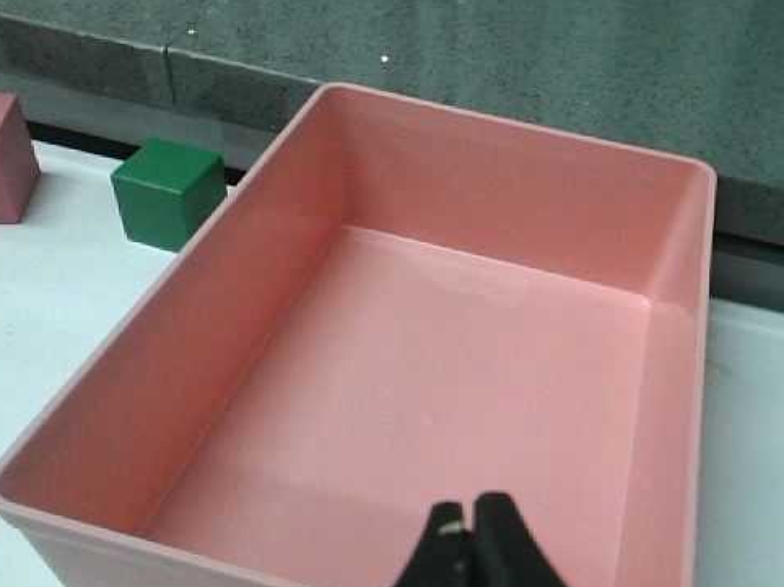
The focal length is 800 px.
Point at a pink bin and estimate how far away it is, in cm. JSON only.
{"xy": [441, 303], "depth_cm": 50.8}
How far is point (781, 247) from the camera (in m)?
0.518
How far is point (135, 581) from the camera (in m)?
0.290
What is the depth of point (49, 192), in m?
0.552
